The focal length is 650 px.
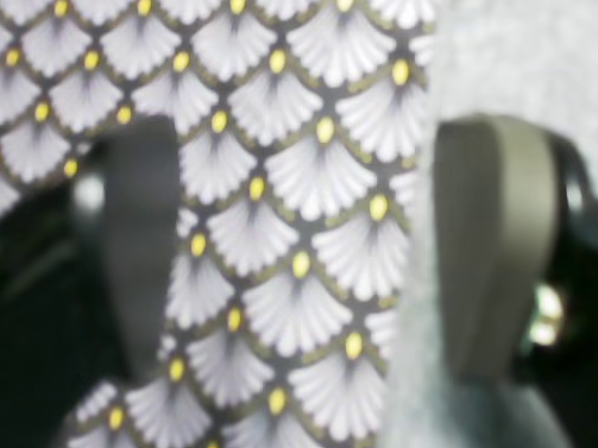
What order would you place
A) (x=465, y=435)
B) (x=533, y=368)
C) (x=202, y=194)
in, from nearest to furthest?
(x=533, y=368)
(x=465, y=435)
(x=202, y=194)

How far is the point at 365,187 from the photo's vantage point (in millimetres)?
189

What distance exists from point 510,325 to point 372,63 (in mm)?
119

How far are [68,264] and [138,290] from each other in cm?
1.7

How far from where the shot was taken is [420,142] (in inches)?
7.20

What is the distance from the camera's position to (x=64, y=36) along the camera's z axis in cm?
24.3

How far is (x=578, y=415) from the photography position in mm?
87

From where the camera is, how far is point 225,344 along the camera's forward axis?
203 mm

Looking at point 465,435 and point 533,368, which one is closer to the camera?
point 533,368

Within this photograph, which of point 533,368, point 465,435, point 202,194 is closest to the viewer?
point 533,368

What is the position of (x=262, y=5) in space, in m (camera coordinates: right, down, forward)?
(-0.012, -0.071, 0.208)

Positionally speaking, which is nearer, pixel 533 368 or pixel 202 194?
pixel 533 368

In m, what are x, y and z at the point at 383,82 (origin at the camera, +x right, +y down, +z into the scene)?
(0.025, -0.042, 0.189)

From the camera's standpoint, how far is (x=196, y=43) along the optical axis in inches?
8.58

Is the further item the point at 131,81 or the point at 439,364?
the point at 131,81

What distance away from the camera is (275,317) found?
197 mm

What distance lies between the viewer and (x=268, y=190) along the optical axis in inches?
7.92

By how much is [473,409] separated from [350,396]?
0.035 m

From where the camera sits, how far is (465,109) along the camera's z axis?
17.8 cm

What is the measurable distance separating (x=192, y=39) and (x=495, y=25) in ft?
0.332

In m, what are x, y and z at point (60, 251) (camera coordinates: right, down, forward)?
(-0.029, 0.003, 0.081)

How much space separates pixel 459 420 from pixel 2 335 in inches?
5.20

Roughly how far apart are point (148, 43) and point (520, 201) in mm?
176
